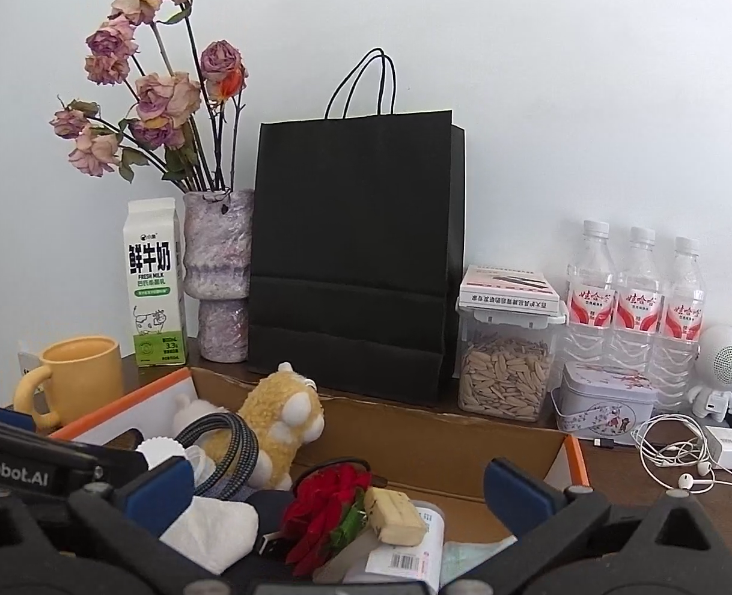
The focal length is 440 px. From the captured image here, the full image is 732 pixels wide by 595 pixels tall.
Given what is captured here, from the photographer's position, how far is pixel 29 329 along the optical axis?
3.292 feet

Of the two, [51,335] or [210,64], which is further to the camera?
[51,335]

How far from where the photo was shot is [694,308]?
1.406 ft

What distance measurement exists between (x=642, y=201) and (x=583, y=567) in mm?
555

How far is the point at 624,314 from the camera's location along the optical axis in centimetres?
46.4

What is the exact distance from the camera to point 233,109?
646 millimetres

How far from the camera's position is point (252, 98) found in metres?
0.640

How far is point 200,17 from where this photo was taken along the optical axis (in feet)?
2.127

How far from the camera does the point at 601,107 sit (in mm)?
479

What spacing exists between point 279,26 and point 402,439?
62.8 centimetres

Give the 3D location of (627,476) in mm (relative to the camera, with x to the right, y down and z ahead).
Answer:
(250, 158, 344)

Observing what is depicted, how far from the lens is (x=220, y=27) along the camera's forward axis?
63.9cm

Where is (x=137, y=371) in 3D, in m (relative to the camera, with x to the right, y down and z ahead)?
(-0.314, 0.096, 0.552)

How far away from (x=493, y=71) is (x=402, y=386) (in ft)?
1.388

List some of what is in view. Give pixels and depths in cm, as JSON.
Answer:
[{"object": "tin", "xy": [604, 402], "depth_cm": 40.7}, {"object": "yellow block", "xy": [394, 514], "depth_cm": 18.1}]

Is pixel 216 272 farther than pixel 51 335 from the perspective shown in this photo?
No

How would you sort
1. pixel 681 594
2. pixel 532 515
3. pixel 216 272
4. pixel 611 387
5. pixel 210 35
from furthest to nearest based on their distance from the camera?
pixel 210 35 → pixel 216 272 → pixel 611 387 → pixel 532 515 → pixel 681 594

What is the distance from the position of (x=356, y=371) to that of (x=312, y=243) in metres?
0.161
